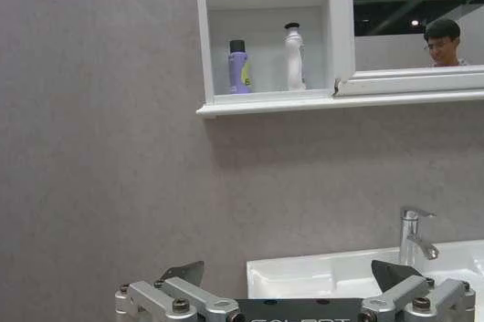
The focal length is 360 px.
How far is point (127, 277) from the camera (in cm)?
88.8
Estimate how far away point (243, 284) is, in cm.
91.7
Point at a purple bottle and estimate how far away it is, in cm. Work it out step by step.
Location: (238, 57)
Edge pixels: (237, 40), (240, 93)
Size in pixels = √((240 - 237)² + (93 - 40)²) = 53 px
Actual size ≈ 11.5 cm
Distance = focal length · actual size / size in pixels = 360 · 11.5 / 53 = 78.1 cm
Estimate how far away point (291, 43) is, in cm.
76.4
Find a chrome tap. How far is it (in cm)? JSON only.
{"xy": [411, 242], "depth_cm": 83.9}
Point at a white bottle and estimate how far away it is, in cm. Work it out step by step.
Location: (293, 41)
Edge pixels: (293, 23), (297, 89)
Size in pixels = √((297 - 293)² + (89 - 23)²) = 66 px
Actual size ≈ 14.4 cm
Distance = focal length · actual size / size in pixels = 360 · 14.4 / 66 = 78.5 cm
